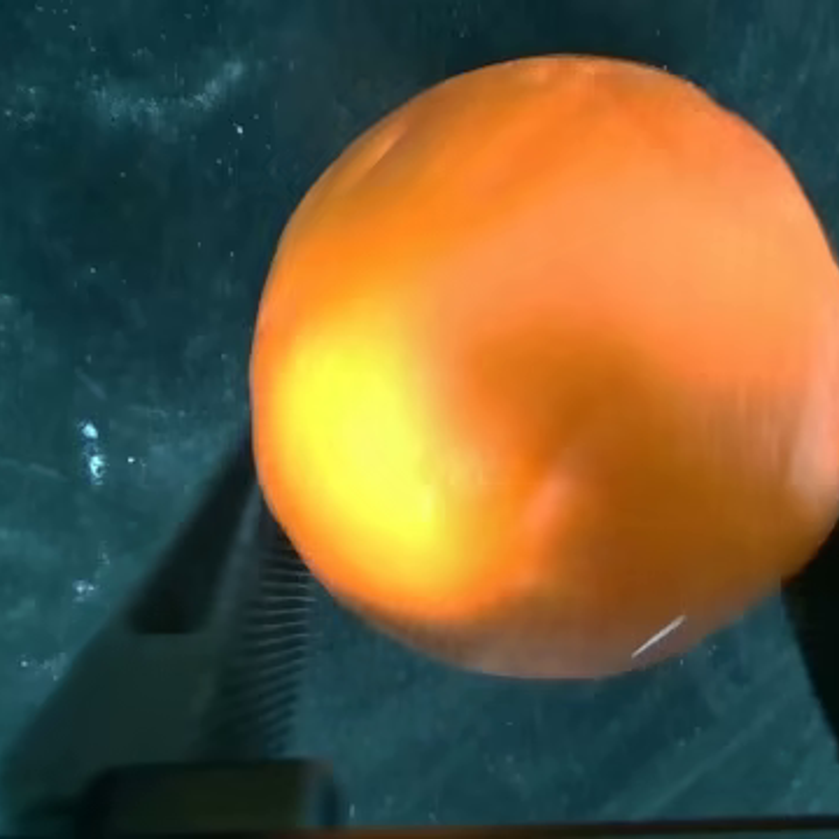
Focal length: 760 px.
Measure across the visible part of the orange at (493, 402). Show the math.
Actual size ≈ 5.7 cm
Opposite edges: (280, 521), (818, 223)
Size in pixels = √((818 − 280)² + (521 − 223)²) = 615 px
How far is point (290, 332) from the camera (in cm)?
6.5
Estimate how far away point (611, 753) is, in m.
0.203
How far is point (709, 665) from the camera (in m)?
0.209
